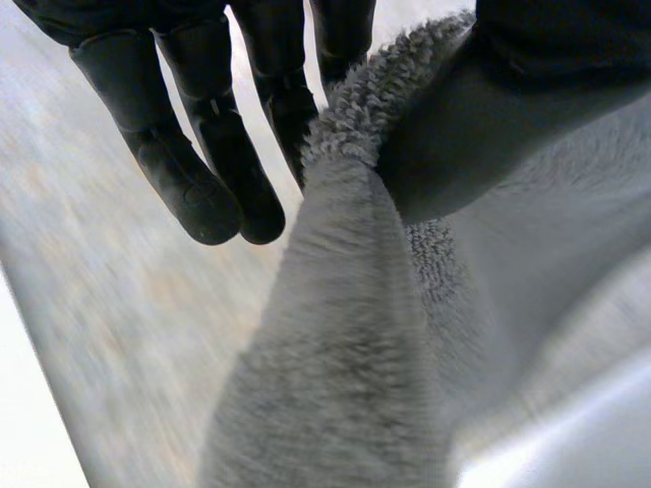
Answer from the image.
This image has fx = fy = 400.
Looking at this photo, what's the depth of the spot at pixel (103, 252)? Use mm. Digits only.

546

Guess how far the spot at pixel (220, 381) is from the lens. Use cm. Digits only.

53.4

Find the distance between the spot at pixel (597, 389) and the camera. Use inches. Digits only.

22.5

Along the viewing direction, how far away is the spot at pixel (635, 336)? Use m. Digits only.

0.602

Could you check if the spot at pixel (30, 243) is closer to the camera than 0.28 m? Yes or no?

No.

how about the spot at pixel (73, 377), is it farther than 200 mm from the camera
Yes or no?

Yes.

